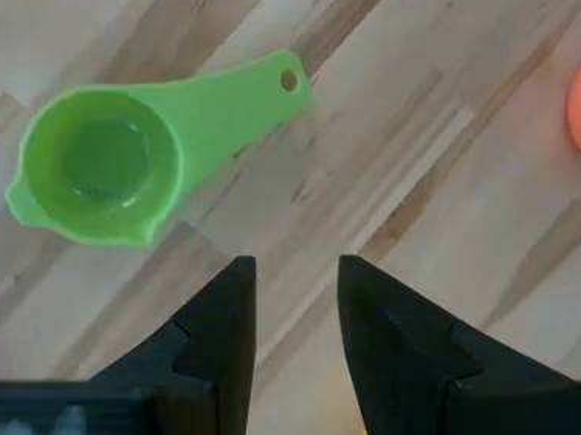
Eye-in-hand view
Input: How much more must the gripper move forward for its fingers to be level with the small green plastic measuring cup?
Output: 132 millimeters
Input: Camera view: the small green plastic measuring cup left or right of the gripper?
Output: Left
